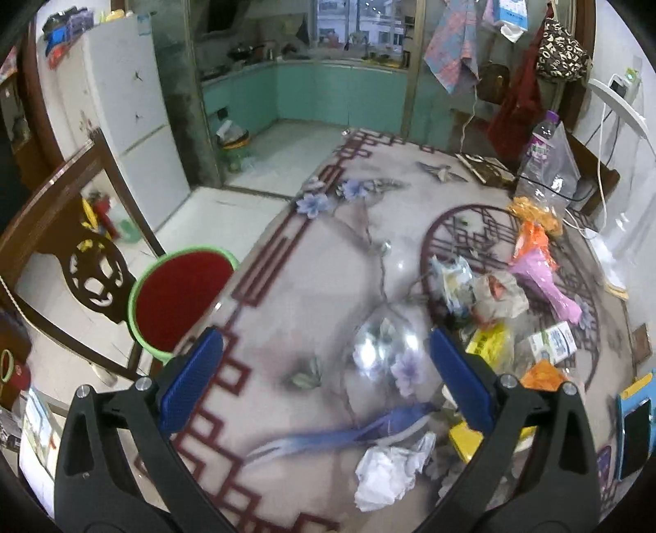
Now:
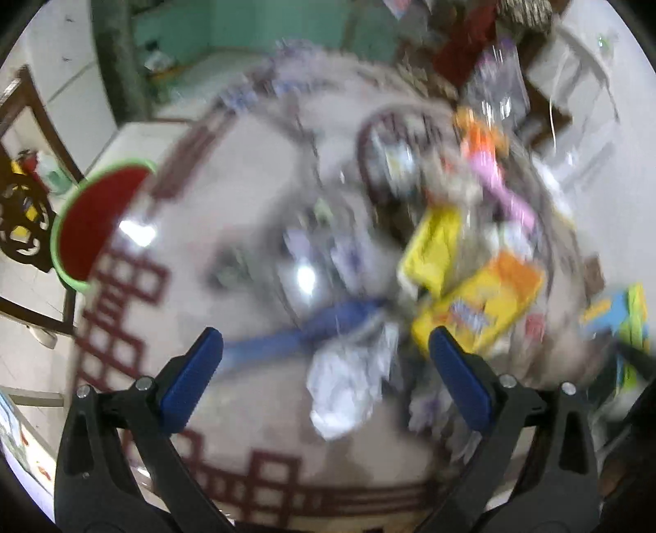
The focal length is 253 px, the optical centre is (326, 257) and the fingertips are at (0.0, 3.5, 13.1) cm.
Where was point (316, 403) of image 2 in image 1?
[360, 484]
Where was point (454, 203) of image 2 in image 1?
[500, 320]
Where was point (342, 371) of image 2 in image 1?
[385, 463]
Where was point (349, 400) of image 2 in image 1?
[387, 486]
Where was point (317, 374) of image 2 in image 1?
[364, 463]
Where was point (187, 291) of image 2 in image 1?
[265, 387]
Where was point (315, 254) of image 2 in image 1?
[377, 364]
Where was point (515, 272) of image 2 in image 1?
[547, 380]
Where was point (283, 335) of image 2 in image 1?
[344, 432]
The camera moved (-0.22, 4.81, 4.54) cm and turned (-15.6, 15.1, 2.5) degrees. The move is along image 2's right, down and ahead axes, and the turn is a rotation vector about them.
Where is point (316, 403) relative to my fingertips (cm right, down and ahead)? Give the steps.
Same point in image 1: (360, 484)
Lens distortion: too large to triangulate
Estimated depth ~ 15.1 cm
Right of the camera ~ -0.7 cm
Down from the camera ~ 10.0 cm
From the fingertips = (right, down, depth) - fingertips = (-0.7, 10.0, 15.1) - (0.0, 3.5, 13.1) = (-0.7, 6.5, 2.0) cm
Between the fingers? no
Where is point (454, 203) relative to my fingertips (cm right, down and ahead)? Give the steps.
Same point in image 1: (500, 320)
Lens distortion: too large to triangulate
Estimated depth ~ 22.4 cm
Right of the camera ~ 12.7 cm
Down from the camera ~ -5.3 cm
From the fingertips = (right, down, depth) - fingertips = (12.7, -5.3, 22.4) - (0.0, 3.5, 13.1) = (12.7, -8.8, 9.3) cm
Between the fingers? no
